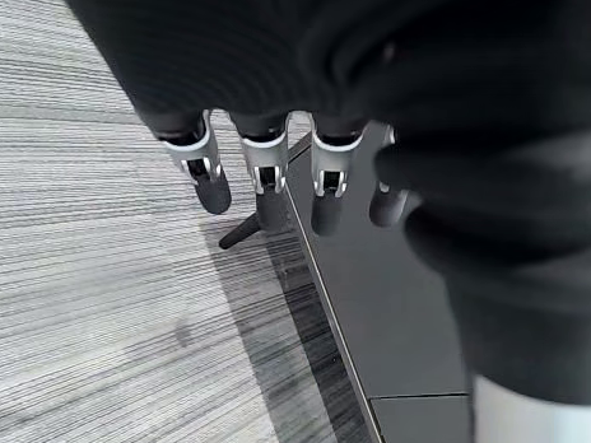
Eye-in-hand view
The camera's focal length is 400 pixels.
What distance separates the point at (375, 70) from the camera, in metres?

0.067 m

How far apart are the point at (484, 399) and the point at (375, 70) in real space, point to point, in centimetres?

7.3 cm

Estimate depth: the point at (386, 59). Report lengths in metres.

0.065 m

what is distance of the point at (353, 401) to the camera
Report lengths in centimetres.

84.9 cm

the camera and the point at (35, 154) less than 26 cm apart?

no

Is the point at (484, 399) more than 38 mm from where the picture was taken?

yes

